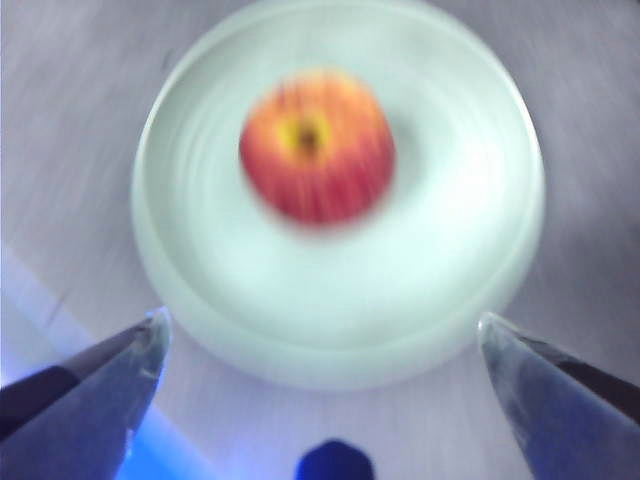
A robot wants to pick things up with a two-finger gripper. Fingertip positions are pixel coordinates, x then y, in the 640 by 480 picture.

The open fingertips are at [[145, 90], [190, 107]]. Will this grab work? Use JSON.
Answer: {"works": true}

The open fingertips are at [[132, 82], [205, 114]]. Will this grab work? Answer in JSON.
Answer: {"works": true}

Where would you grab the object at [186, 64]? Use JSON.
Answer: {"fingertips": [[142, 92], [188, 116]]}

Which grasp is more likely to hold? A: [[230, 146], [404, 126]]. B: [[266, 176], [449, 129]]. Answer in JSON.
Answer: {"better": "A", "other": "finger_hits_object"}

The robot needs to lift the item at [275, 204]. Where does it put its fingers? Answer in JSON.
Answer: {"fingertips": [[230, 197], [409, 133]]}

